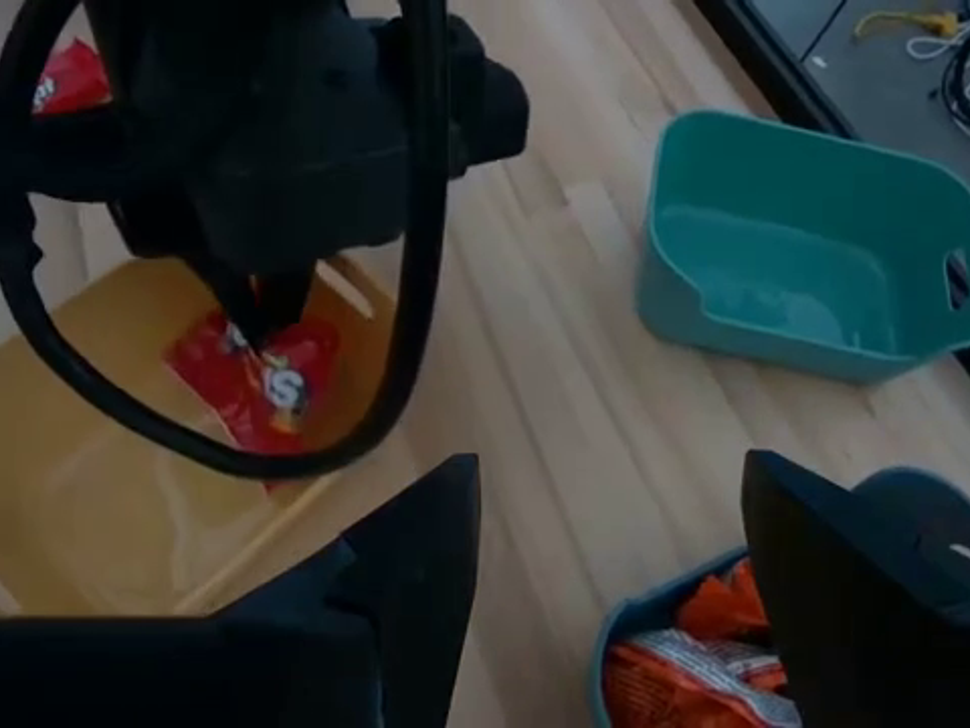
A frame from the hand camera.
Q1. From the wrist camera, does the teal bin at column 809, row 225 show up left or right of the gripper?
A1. right

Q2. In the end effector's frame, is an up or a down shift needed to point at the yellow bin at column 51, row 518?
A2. down

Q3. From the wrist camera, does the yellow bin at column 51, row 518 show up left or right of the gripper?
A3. left

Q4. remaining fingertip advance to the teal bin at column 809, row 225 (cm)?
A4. 25.9 centimeters

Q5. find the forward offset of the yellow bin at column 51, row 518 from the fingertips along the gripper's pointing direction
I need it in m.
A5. 0.114 meters

